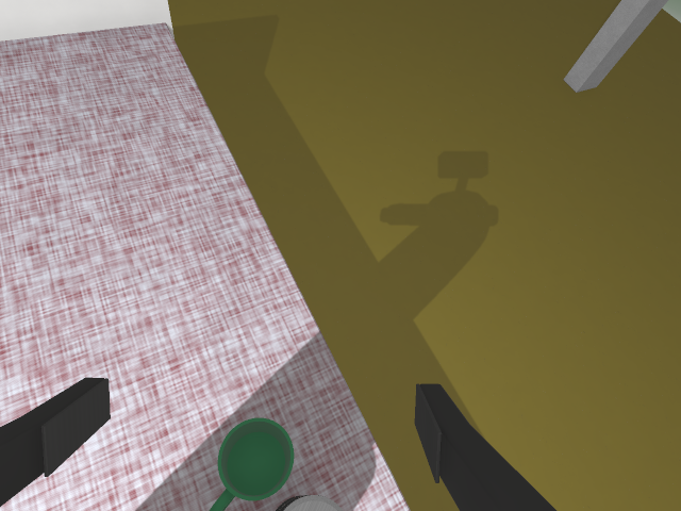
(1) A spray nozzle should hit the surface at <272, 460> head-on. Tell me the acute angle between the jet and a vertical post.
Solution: Around 0 degrees.
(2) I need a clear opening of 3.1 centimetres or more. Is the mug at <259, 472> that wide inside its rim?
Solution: Yes.
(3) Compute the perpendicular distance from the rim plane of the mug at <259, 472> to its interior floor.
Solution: Around 6.7 centimetres.
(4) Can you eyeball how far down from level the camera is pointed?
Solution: Around 58 degrees.
